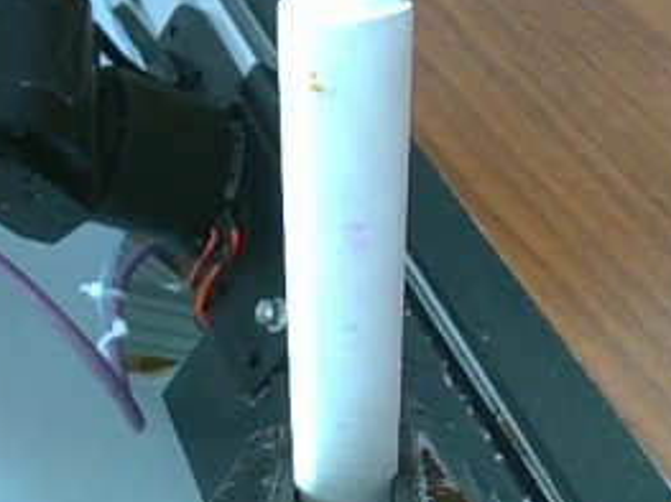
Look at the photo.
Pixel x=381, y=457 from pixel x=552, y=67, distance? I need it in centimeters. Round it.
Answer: The 3D distance between pixel x=381, y=457 and pixel x=552, y=67 comes to 23 cm.
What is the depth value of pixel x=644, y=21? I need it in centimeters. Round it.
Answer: Pixel x=644, y=21 lies at roughly 30 cm from the camera.
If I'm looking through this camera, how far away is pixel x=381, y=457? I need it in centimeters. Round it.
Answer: Relative to the camera, pixel x=381, y=457 sits at a depth of 12 cm.
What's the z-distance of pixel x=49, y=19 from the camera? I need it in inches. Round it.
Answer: In camera coordinates, pixel x=49, y=19 has a depth of 14 in.
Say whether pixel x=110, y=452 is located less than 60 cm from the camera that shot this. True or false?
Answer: true
